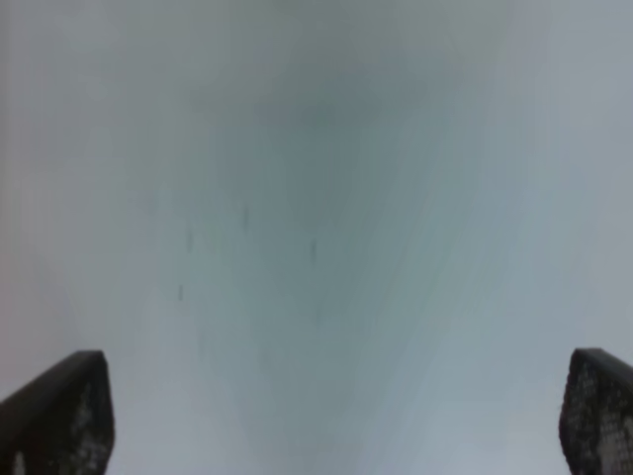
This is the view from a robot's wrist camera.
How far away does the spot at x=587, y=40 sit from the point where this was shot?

Estimated at 31.3 cm.

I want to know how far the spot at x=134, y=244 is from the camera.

The camera is 33.0 cm from the spot at x=134, y=244.

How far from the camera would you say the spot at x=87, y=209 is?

About 32.9 cm from the camera.

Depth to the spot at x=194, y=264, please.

Roughly 33.1 cm.

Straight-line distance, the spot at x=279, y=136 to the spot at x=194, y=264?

~8.5 cm

